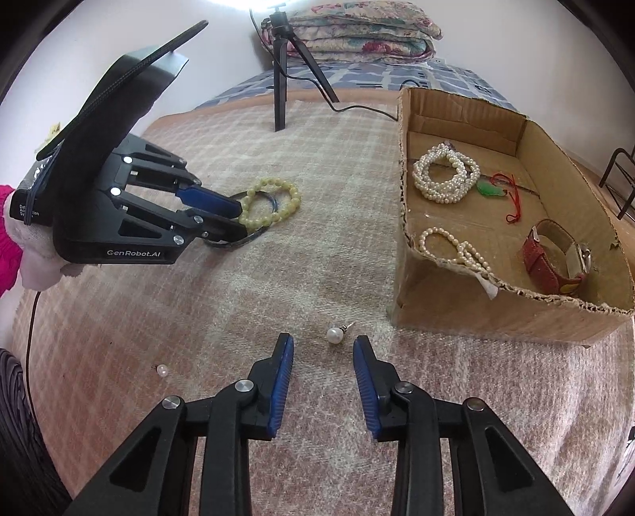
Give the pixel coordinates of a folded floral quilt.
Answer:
(357,35)

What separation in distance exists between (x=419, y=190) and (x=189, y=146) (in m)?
0.360

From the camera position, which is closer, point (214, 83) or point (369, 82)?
point (369, 82)

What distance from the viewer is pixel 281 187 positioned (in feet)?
0.690

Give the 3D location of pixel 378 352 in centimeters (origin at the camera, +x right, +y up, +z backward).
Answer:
(3.1, -4.1, -12.4)

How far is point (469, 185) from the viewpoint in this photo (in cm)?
17.3

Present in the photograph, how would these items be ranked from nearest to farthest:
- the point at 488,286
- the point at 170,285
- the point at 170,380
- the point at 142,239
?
the point at 488,286 → the point at 142,239 → the point at 170,380 → the point at 170,285

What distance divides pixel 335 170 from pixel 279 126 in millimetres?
159

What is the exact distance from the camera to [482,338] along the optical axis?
0.375ft

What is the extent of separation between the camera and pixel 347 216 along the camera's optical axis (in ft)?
0.586

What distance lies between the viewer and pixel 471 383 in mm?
105

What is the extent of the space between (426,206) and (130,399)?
0.871ft

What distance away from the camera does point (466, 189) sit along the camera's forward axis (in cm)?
16.9

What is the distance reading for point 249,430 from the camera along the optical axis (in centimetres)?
6.1

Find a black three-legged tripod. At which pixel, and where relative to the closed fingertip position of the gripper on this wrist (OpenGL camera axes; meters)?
[283, 75], offset (-0.053, 0.326, -0.133)

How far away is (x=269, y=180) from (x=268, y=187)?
0.012 meters

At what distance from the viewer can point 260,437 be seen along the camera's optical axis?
0.199ft

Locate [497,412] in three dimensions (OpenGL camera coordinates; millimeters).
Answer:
(98, -75, -92)

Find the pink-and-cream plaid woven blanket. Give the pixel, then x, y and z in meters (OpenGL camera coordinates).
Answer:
[198, 317], at (-0.081, -0.028, -0.149)
